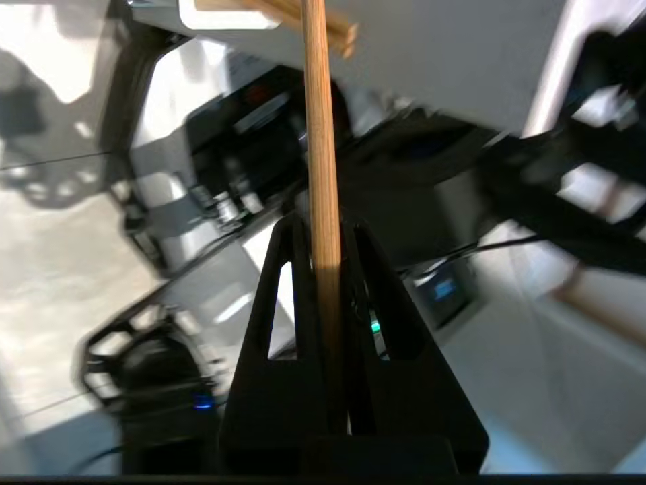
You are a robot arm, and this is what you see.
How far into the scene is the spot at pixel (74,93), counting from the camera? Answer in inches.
About 30.3 in.
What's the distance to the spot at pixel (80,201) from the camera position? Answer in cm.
I'd say 86.0 cm.
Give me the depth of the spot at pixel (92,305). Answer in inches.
About 38.6 in.
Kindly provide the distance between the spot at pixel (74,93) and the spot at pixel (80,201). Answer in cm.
Straight line: 21.2 cm.
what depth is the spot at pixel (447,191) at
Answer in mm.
Estimated at 364 mm.
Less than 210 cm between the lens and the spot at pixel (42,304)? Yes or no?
yes
